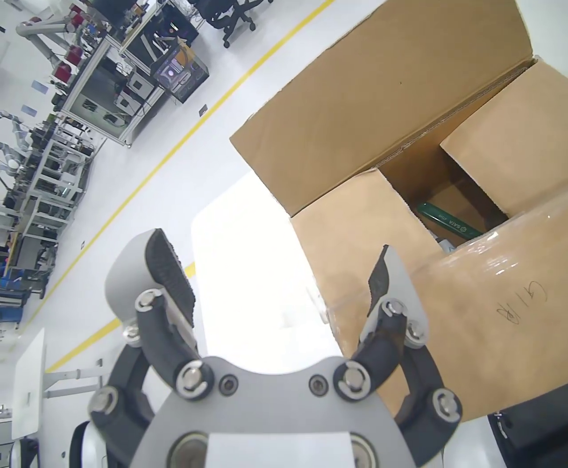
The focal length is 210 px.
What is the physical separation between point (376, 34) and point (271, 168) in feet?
0.588

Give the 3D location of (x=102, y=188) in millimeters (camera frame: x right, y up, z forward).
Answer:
(-2631, 722, 3096)

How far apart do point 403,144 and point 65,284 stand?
4.321 metres

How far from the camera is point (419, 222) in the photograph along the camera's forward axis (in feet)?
0.641

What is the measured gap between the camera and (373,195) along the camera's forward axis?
8.94 inches

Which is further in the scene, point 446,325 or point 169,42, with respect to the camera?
point 169,42

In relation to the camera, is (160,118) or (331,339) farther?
(160,118)

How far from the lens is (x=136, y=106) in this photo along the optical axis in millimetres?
2616

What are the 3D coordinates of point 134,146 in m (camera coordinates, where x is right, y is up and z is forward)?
(-1.981, 1.246, 2.867)

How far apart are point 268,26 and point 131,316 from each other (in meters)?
2.773

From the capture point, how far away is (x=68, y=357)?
231.1cm

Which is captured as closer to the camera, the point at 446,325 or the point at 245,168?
the point at 446,325

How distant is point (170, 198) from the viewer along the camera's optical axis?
1.977 metres

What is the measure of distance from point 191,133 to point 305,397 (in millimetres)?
2456

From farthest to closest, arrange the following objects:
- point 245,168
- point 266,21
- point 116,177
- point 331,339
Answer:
1. point 116,177
2. point 266,21
3. point 245,168
4. point 331,339

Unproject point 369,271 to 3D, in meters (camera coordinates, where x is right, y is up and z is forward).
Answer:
(0.091, -0.035, 0.206)

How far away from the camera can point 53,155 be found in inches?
136.38

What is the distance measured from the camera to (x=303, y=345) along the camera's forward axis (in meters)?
0.387

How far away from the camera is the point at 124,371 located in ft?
0.226

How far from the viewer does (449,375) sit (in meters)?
0.155

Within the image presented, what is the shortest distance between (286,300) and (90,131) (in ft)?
19.600

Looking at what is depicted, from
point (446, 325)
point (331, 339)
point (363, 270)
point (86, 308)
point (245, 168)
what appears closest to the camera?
point (446, 325)

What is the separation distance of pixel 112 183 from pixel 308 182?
362.8cm
